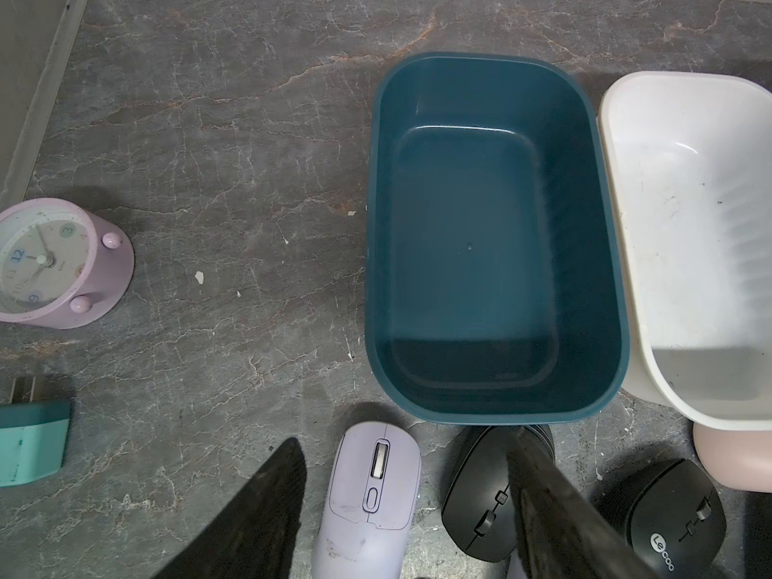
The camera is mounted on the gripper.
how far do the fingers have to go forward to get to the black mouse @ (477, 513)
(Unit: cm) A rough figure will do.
6 cm more.
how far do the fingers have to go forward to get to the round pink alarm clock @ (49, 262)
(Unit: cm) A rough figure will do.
15 cm more.
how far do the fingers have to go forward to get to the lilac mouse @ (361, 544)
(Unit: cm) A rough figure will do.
4 cm more.
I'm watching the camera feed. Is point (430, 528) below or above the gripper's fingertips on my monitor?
In the camera image, point (430, 528) is below the gripper's fingertips.
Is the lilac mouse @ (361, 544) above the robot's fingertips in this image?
No.
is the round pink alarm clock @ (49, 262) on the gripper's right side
No
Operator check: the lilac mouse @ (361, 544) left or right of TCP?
Hmm, left.
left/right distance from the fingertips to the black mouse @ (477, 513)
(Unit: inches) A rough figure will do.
For the black mouse @ (477, 513): 2 in right.
